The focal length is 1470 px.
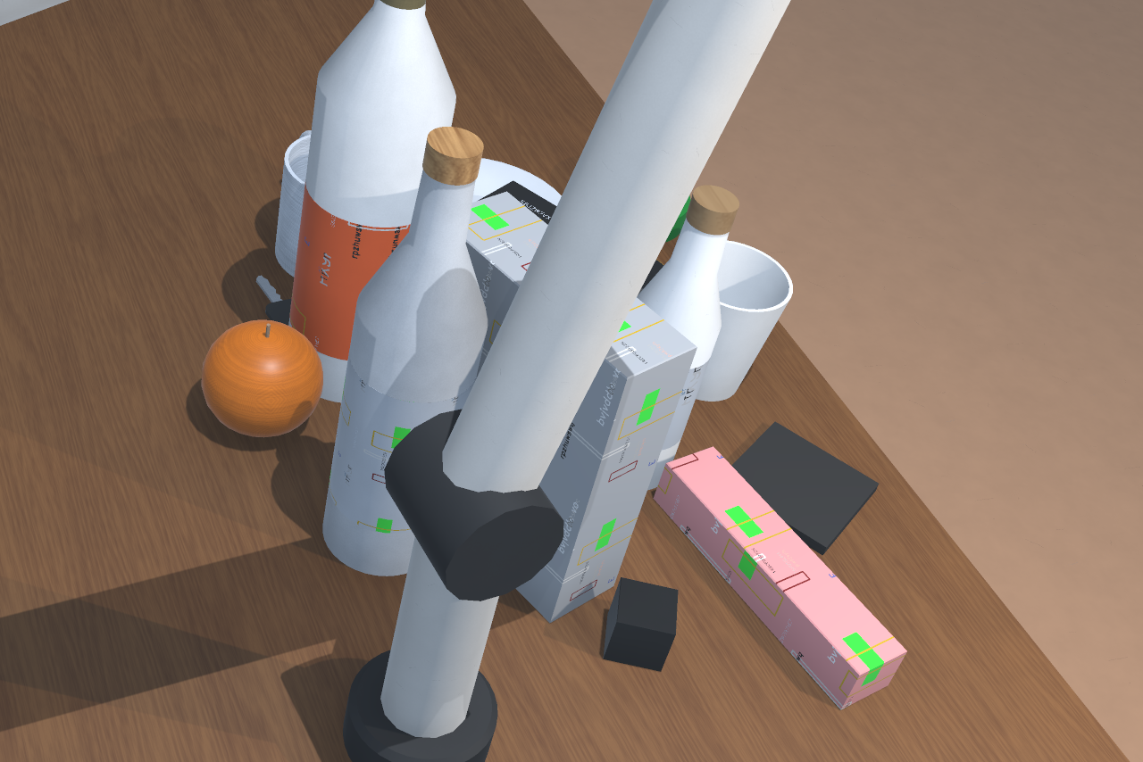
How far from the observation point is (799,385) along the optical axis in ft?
3.86

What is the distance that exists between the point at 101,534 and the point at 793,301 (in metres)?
1.79

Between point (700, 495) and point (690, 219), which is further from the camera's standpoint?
point (700, 495)

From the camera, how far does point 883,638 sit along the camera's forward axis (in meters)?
0.94

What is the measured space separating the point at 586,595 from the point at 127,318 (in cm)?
39.7

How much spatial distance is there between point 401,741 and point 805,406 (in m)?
0.48

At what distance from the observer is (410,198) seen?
94.4cm

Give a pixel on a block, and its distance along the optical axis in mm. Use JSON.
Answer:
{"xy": [641, 625], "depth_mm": 899}

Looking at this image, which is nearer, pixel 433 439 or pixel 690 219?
pixel 433 439

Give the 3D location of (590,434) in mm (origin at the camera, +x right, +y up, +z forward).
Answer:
(11, -30, 840)

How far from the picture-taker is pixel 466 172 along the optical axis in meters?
0.77

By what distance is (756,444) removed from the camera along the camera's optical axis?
109.6 cm

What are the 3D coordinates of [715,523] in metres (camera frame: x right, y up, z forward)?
(0.097, -0.096, 0.988)

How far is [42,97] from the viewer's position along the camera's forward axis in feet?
4.11

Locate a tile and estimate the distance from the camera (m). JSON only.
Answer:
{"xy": [805, 485], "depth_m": 1.073}

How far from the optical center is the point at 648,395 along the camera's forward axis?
0.83m

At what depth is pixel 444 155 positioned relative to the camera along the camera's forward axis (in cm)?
76.0

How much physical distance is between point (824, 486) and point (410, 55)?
43.5 cm

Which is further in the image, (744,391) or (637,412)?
(744,391)
